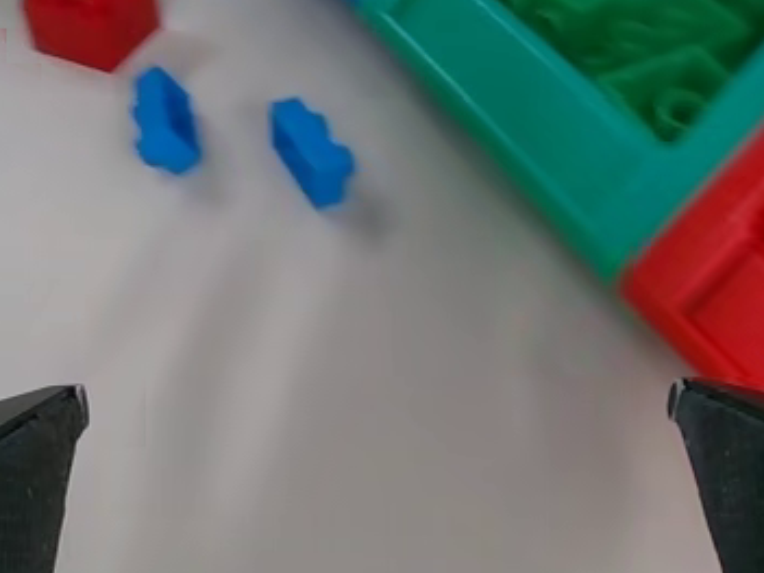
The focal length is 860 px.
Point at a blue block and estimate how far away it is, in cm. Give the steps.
Location: (318, 162)
Endpoints: (288, 167), (330, 136)
Apparent span = √((330 - 288)² + (167 - 136)²) = 52 px
Physical span ≈ 1.5 cm
Depth = focal length × physical span / apparent span = 860 × 1.5 / 52 = 24.8 cm
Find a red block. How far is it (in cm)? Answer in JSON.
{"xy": [90, 9], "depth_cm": 26.0}
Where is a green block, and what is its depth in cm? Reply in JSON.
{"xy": [667, 90], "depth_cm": 21.0}
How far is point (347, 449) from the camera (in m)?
0.189
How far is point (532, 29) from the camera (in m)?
0.231
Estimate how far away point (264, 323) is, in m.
0.210
